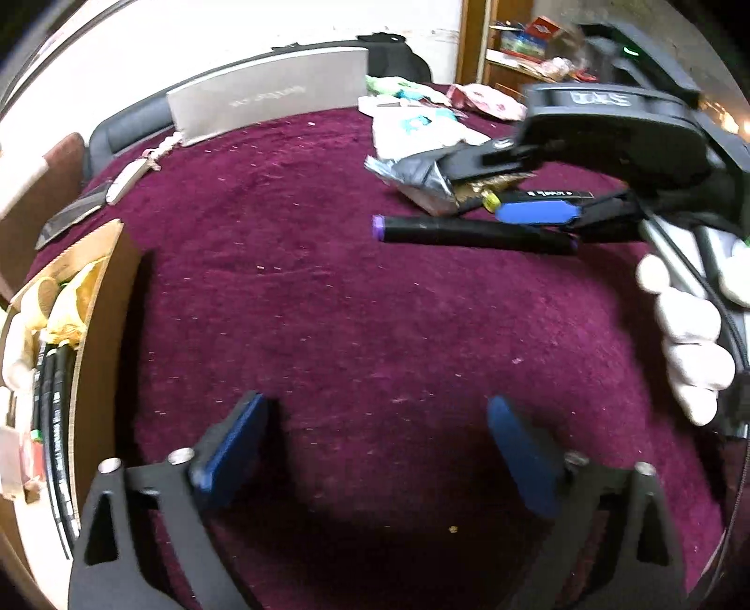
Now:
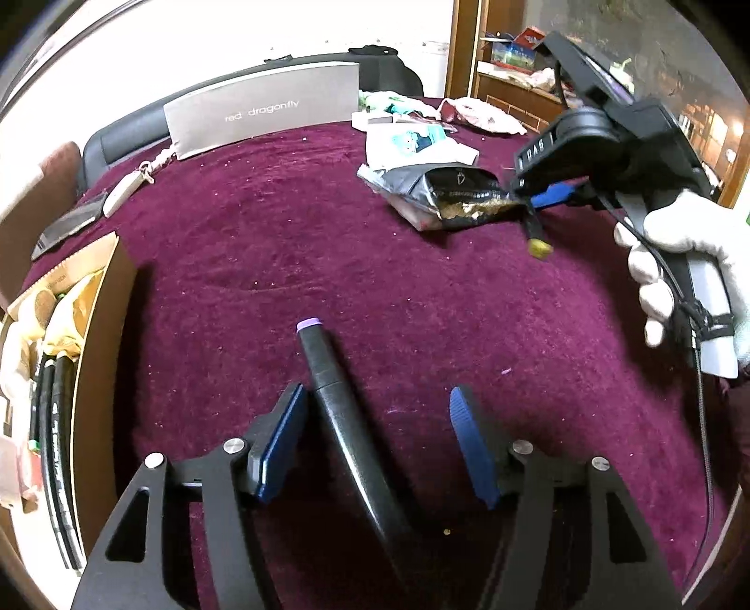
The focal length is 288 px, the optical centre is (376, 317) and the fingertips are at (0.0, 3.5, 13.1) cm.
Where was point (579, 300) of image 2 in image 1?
[591, 291]
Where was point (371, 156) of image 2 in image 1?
[378, 140]
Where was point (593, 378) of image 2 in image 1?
[604, 371]
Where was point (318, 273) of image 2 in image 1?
[325, 257]
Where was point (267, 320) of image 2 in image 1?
[272, 305]
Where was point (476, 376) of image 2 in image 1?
[486, 365]
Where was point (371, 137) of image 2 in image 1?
[379, 122]
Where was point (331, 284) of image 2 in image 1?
[338, 268]
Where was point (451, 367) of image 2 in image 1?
[461, 355]
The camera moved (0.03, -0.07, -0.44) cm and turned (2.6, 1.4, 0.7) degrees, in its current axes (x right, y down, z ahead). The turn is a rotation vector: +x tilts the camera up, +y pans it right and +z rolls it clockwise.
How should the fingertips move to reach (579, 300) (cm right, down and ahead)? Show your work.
Match in image 1: (591, 291)
Lens distortion: too large to triangulate
Depth ≈ 16.6 cm
Right of the camera ≈ 14.3 cm
Down from the camera ≈ -1.2 cm
From the fingertips = (right, down, depth) − fingertips = (14.3, -1.2, 16.6) − (0.0, 3.5, 13.1) = (14.3, -4.7, 3.5) cm
Between the fingers? no
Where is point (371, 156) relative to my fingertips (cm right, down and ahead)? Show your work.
Match in image 1: (378, 140)
Lens distortion: too large to triangulate
Depth ≈ 23.3 cm
Right of the camera ≈ -0.5 cm
Down from the camera ≈ -14.6 cm
From the fingertips = (right, down, depth) − fingertips = (-0.5, -14.6, 23.3) − (0.0, 3.5, 13.1) = (-0.5, -18.1, 10.2) cm
Between the fingers? no
